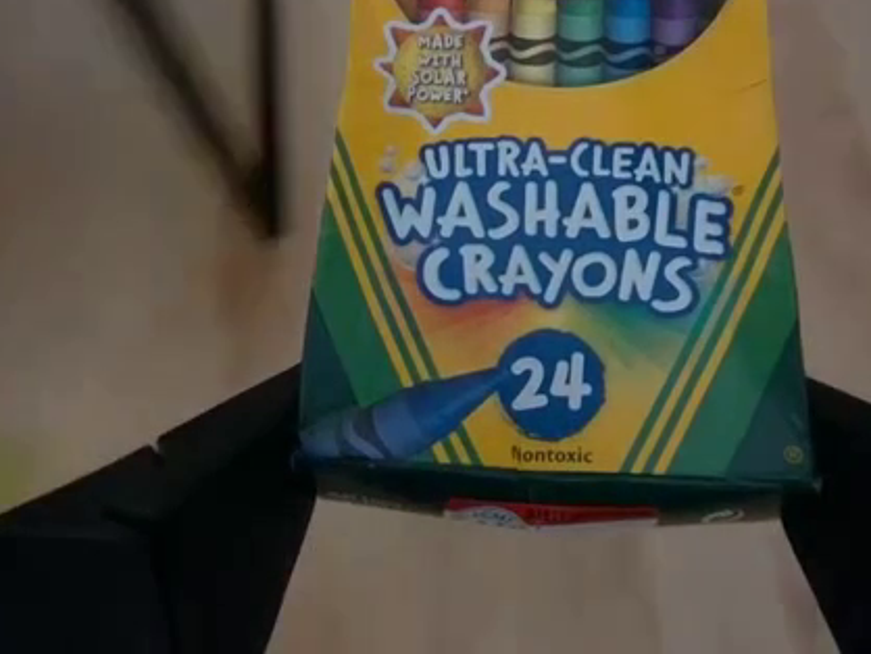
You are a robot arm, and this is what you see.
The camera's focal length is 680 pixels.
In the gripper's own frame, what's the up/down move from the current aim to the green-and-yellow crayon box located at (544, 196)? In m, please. up 0.034 meters
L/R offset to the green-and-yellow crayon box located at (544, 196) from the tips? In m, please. left 0.002 meters
